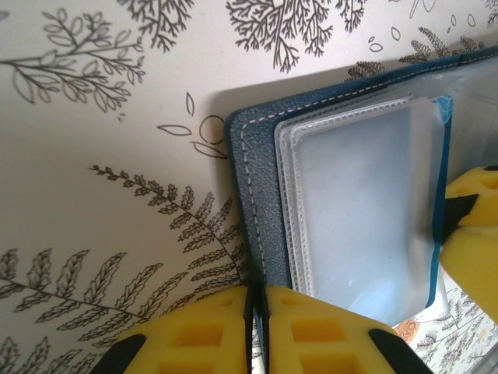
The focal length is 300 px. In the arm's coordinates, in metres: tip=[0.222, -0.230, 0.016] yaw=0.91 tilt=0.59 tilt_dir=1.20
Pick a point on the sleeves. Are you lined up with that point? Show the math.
Sleeves: pixel (350, 210)
Where the gripper would land: (251, 292)
Gap right in the picture ~ 0.028 m
Gap up in the picture ~ 0.026 m
Picture right, in the arm's axes = (cos(yaw), sin(yaw)) = (cos(0.91), sin(0.91)) = (0.614, 0.790)
Picture up, in the arm's axes = (-sin(yaw), cos(yaw)) = (-0.790, 0.614)
Move = gap right * picture right + gap up * picture up = 0.028 * (0.614, 0.790) + 0.026 * (-0.790, 0.614) = (-0.003, 0.038) m
Target = tip + move = (0.222, -0.230) + (-0.003, 0.038) = (0.219, -0.192) m
Length of the move = sqrt((-0.003)**2 + 0.038**2) = 0.038 m
Lined up (within 0.02 m)? 0.038 >= 0.02, so no
